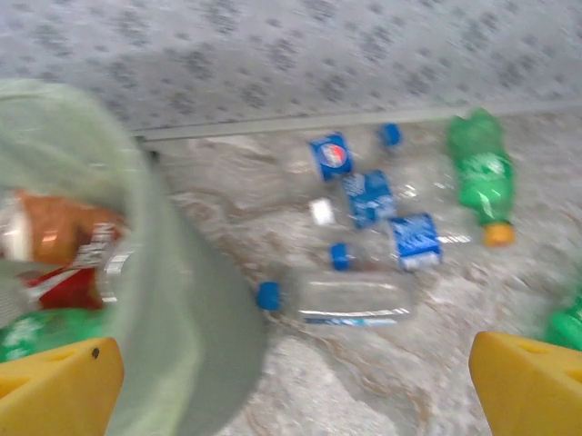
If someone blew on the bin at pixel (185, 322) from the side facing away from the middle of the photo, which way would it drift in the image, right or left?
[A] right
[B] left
A
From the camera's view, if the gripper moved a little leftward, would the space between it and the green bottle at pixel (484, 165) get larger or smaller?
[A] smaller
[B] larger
B
